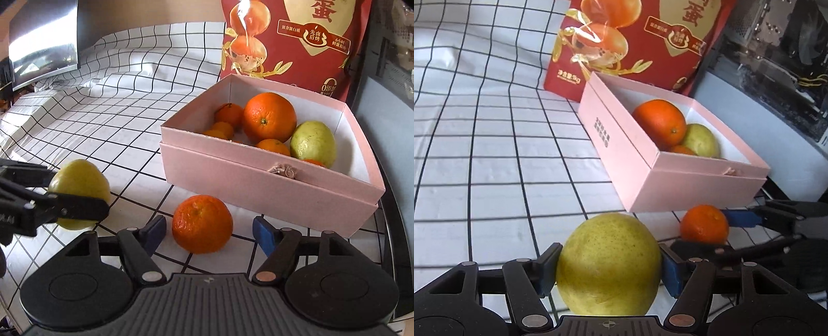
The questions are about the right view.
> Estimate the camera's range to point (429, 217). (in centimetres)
The depth is 14.1 centimetres.
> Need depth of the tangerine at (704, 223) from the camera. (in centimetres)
It's 19.9 centimetres away.
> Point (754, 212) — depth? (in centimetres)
Around 22.2 centimetres.
